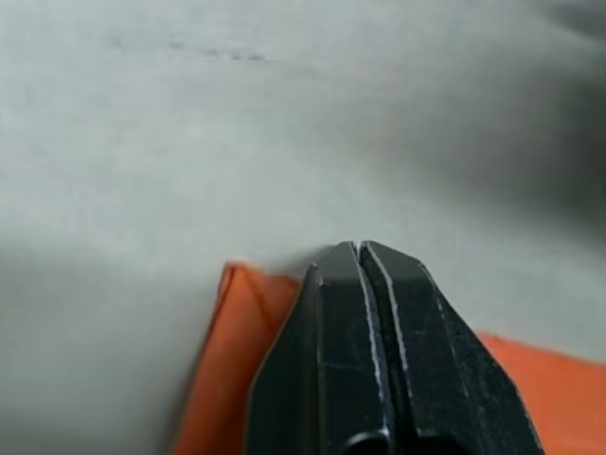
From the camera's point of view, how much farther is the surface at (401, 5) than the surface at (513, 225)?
0.022 m.
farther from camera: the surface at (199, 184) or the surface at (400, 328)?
The surface at (199, 184).
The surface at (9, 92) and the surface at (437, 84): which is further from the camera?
The surface at (437, 84).
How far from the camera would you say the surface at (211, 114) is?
0.112 m.
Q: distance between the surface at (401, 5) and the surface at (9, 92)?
0.087 m.
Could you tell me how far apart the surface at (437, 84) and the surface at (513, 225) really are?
0.036 m.
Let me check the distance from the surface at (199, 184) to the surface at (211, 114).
0.015 m.
